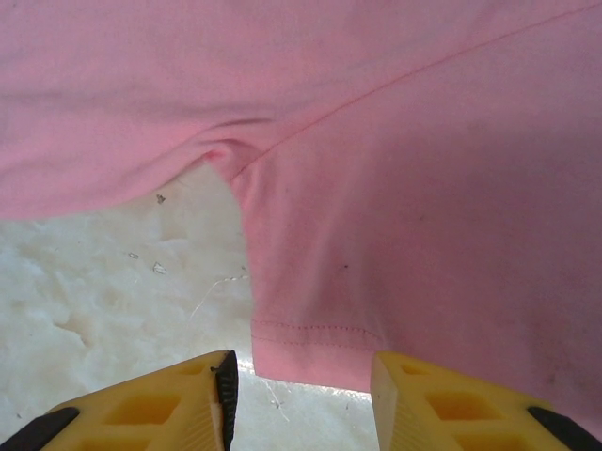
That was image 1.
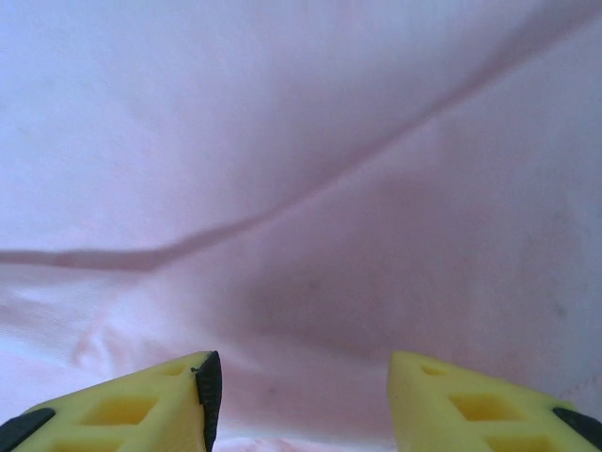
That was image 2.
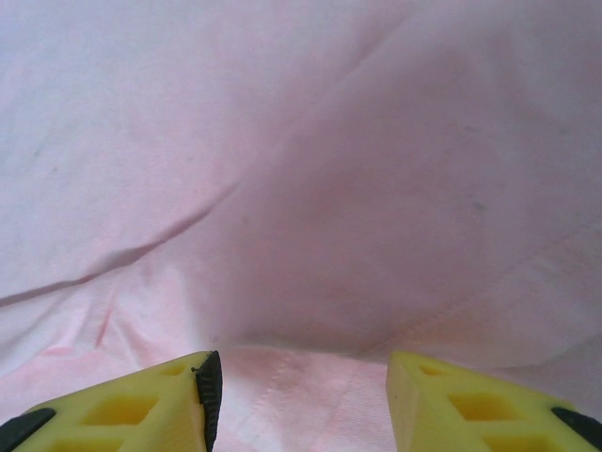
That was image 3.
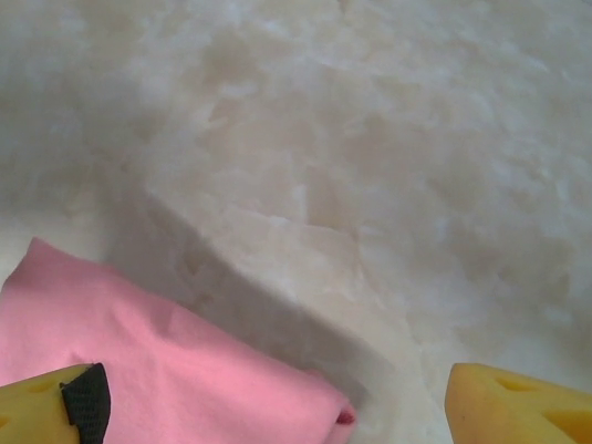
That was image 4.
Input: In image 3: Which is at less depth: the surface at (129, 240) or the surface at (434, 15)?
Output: The surface at (434, 15).
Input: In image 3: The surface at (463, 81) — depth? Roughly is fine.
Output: About 0.11 m.
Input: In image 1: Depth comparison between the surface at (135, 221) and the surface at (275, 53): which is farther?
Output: The surface at (135, 221).
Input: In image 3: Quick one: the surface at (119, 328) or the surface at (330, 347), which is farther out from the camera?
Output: The surface at (119, 328).
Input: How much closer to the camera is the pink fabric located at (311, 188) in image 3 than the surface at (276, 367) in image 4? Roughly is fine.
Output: 0.07 m.
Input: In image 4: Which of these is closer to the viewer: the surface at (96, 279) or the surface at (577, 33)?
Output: The surface at (96, 279).
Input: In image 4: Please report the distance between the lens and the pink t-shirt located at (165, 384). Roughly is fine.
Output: About 0.20 m.
